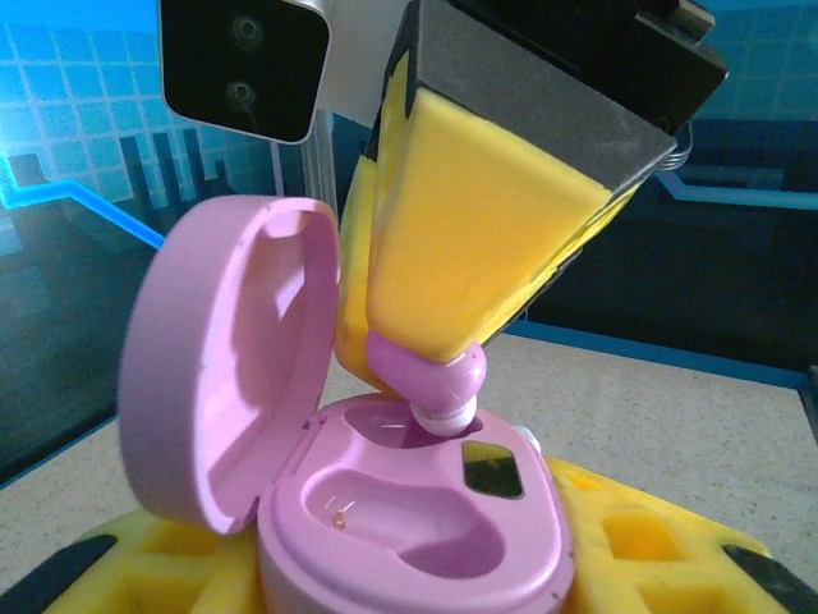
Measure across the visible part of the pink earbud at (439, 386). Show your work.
Real span ≈ 1.6 cm
Endpoints: (381, 379), (477, 392)
Span in pixels = sqrt((477 - 381)^2 + (392 - 379)^2) = 97 px
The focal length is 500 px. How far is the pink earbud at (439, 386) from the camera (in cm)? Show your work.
Depth = focal length * real span / span in pixels = 500 * 1.6 / 97 = 8.2 cm
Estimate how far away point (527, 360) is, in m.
0.662
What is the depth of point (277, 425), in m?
0.085
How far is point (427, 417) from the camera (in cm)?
8.5
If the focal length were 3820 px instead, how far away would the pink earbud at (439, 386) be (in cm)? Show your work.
Depth = focal length * real span / span in pixels = 3820 * 1.6 / 97 = 63.0 cm
